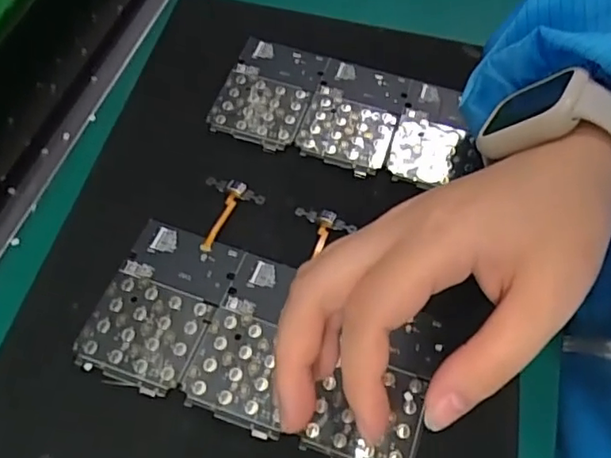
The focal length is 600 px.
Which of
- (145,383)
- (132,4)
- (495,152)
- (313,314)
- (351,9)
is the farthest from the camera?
(351,9)

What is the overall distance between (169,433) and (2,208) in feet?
0.528

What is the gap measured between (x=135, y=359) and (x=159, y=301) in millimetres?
29

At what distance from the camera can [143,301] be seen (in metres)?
0.306

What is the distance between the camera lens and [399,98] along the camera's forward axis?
0.368 metres

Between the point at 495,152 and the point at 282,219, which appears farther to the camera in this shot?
the point at 282,219

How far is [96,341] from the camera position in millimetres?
298

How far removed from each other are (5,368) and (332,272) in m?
0.183

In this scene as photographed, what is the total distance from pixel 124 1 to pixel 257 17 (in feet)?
0.324

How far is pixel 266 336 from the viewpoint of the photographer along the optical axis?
0.299m

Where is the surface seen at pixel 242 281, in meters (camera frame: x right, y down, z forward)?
(-0.031, 0.026, 0.312)

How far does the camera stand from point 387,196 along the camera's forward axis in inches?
13.32

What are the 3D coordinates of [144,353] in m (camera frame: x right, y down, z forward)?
(-0.075, 0.058, 0.294)

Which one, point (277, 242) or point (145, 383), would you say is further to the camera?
point (277, 242)

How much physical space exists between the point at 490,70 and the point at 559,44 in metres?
0.043

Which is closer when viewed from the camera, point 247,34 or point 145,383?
point 145,383

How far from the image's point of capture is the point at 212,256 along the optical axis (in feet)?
1.044

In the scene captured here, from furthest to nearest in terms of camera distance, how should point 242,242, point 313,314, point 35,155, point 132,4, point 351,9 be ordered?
1. point 351,9
2. point 132,4
3. point 35,155
4. point 242,242
5. point 313,314

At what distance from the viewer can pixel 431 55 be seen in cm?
40.5

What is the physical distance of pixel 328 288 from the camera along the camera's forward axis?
0.203 meters

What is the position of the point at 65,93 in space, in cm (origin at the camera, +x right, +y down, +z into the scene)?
(-14.9, -8.6, 38.5)

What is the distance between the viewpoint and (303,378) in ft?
0.675
